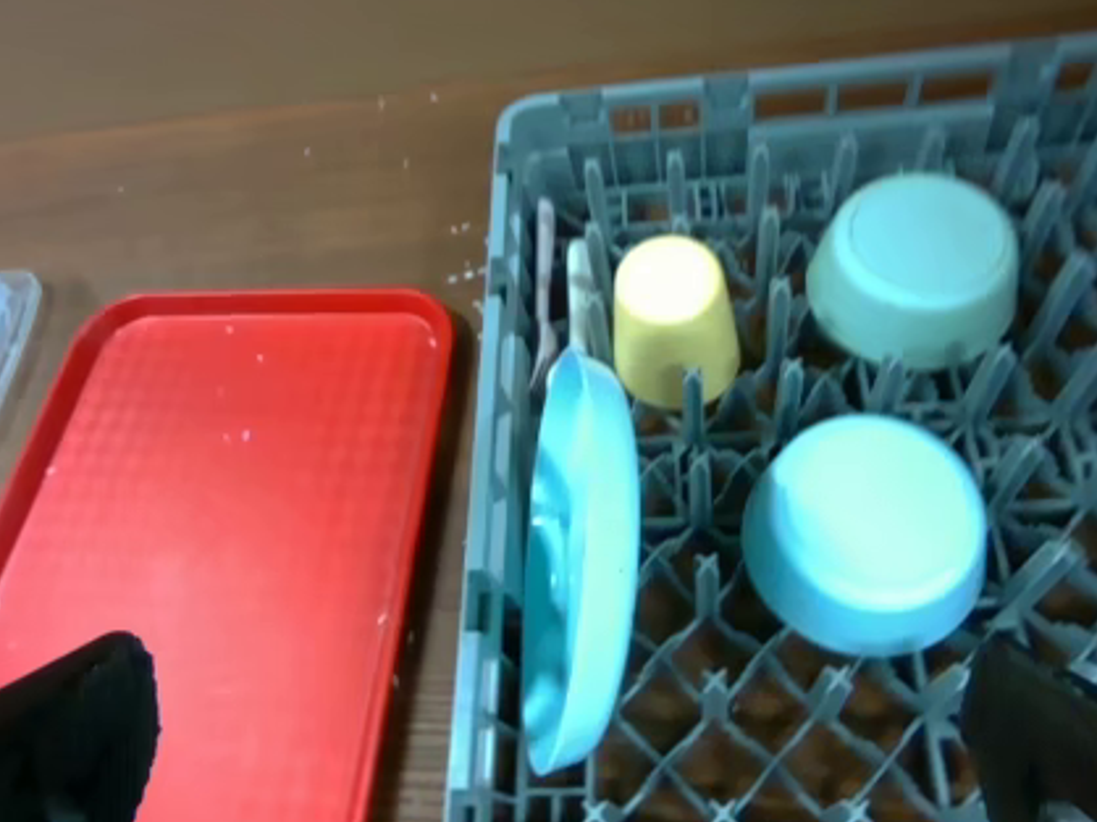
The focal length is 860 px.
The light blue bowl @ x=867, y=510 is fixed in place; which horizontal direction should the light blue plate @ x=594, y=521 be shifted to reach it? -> Right
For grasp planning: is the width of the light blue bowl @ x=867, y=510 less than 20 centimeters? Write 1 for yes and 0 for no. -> 1
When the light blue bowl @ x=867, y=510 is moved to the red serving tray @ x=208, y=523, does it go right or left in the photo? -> Left
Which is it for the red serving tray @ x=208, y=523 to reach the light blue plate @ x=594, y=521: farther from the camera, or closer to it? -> Closer
